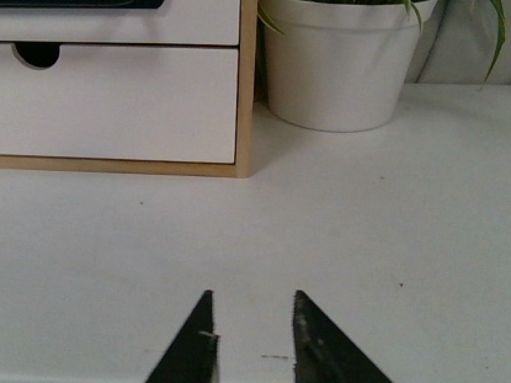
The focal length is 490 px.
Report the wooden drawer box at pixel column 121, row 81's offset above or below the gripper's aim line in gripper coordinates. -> 5.1 centimetres down.
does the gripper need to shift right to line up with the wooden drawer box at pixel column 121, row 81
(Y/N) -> N.
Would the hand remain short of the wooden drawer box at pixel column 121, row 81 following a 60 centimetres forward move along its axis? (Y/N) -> N.
